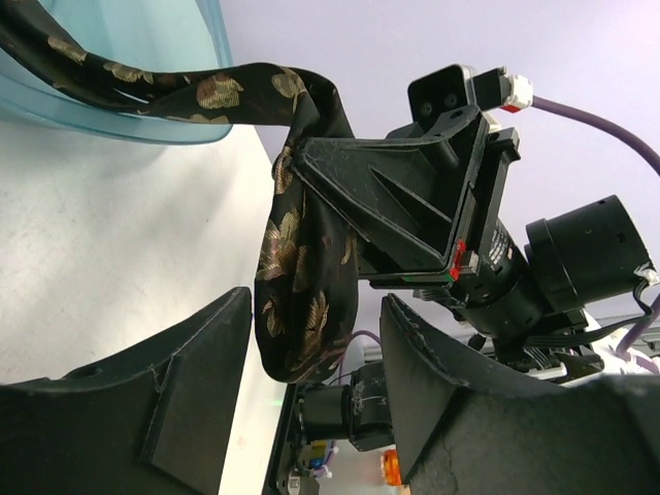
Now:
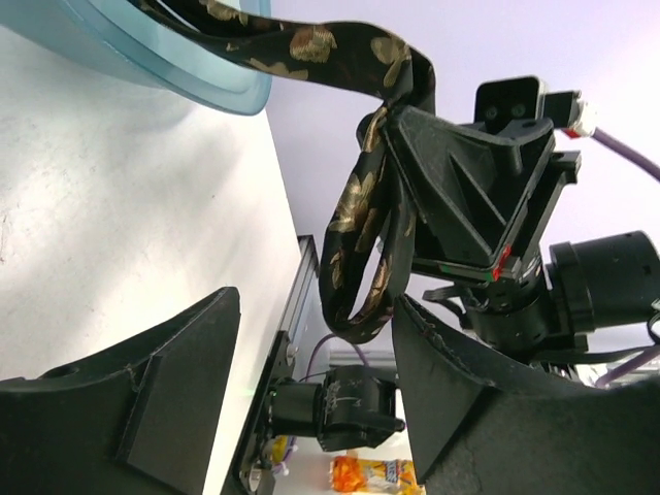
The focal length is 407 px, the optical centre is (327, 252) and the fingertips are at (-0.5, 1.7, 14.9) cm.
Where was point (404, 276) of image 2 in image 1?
[352, 303]
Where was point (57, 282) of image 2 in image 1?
[52, 334]
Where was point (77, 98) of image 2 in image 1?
[47, 157]
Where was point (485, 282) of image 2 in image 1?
[447, 283]
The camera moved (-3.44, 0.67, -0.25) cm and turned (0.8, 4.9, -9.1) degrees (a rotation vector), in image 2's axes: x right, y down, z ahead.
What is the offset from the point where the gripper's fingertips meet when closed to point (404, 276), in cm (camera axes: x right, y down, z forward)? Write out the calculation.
Same point in image 1: (352, 303)
Lens distortion: small
With the camera's turn undone = (352, 303) rotated by (-0.8, -4.9, 9.1) degrees = (308, 309)
Disparity in x = 308 − 404 = -96 px
Pixels from centre = 308 − 327 = -19 px
Depth = (focal length × move right − pixels from centre × move ahead) ÷ disparity = (407 × (-3.44) − (-19) × (-0.25)) ÷ (-96) = (-1400.08 − 4.75) ÷ (-96) = -1404.83 ÷ (-96) = 14.6 cm
Right of the camera = (x − centre x) × depth ÷ focal length = (404 − 327) × 14.6 ÷ 407 = 2.8 cm
Down from the camera = (y − centre y) × depth ÷ focal length = (276 − 252) × 14.6 ÷ 407 = 0.9 cm
From the fingertips = (right, down, depth) − fingertips = (2.8, 0.9, 14.6) − (-0.5, 1.7, 14.9) = (3.3, -0.8, -0.3) cm
Would closing now pinch that exact spot? maybe
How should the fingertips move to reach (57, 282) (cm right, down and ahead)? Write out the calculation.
Same point in image 1: (52, 334)
Lens distortion: small
With the camera's turn undone = (52, 334) rotated by (-0.8, -4.9, 9.1) degrees = (-14, 295)
Disparity in x = -14 − 57 = -71 px
Pixels from centre = -14 − 327 = -341 px
Depth = (focal length × move right − pixels from centre × move ahead) ÷ disparity = (407 × (-3.44) − (-341) × (-0.25)) ÷ (-71) = (-1400.08 − 85.25) ÷ (-71) = -1485.33 ÷ (-71) = 20.9 cm
Right of the camera ≈ -14.1 cm
Down from the camera ≈ 1.6 cm
From the fingertips = (right, down, depth) − fingertips = (-14.1, 1.6, 20.9) − (-0.5, 1.7, 14.9) = (-13.6, -0.1, 6.0) cm
Would closing now pinch that exact spot? no
